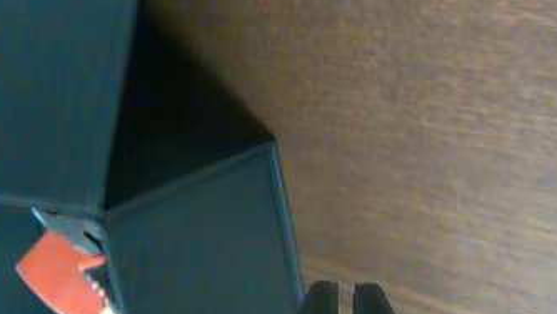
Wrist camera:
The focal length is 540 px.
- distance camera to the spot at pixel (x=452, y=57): 16.6 cm
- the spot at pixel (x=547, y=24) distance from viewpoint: 14.6 cm
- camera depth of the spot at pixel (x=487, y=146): 16.9 cm
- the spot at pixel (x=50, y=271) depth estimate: 30.3 cm
